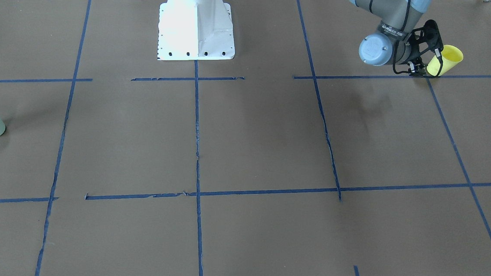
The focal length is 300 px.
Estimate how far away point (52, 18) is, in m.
1.081
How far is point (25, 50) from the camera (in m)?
1.014
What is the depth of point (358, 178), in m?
0.880
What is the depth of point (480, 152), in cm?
92.8
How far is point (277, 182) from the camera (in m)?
0.858
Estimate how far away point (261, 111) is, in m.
0.959
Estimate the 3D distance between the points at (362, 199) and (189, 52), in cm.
71.9
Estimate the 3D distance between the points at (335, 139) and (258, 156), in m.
0.253
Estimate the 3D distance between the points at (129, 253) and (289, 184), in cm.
47.3
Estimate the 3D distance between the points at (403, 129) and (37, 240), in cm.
111.8
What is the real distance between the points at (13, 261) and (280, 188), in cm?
71.6
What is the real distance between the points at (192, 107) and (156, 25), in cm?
36.8
